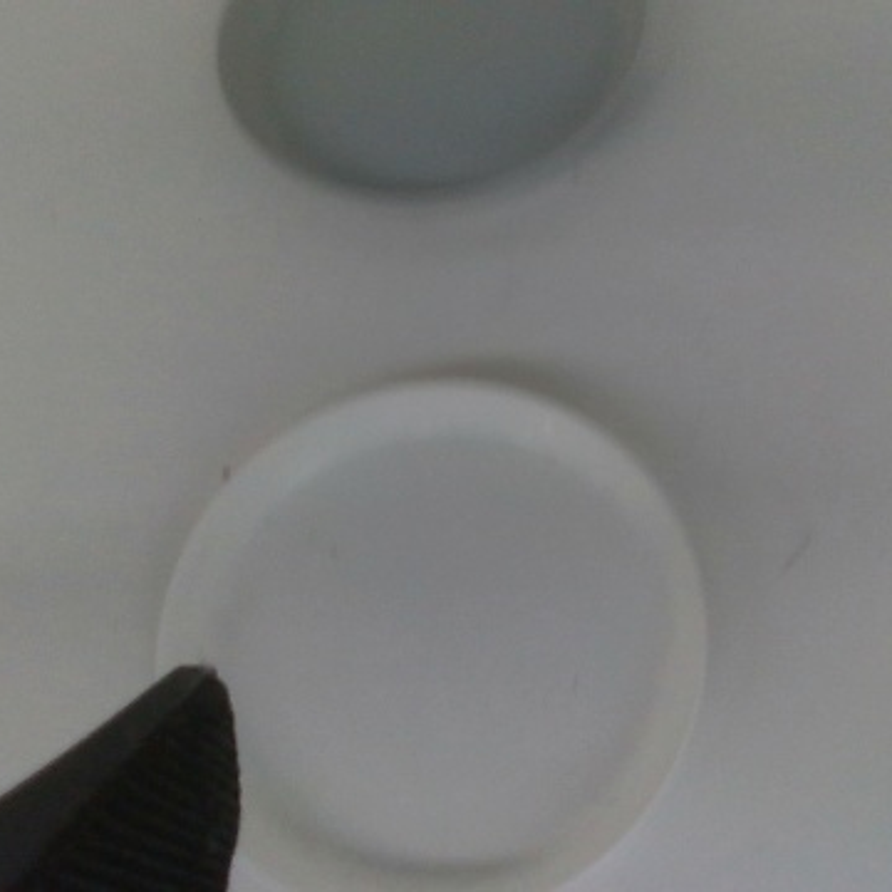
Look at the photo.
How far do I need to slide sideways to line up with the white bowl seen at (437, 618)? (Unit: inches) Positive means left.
+1.4
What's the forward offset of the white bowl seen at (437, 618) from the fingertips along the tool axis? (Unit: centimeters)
25.0
